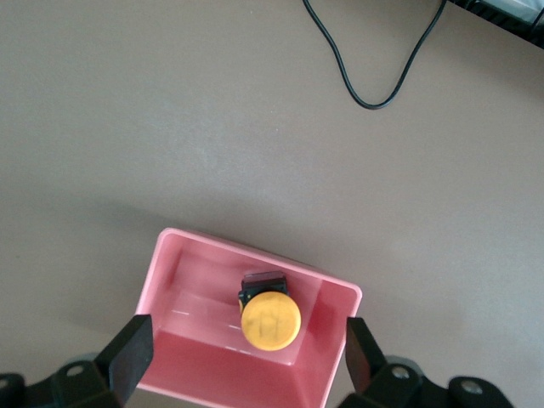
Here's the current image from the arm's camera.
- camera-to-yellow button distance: 8 inches.
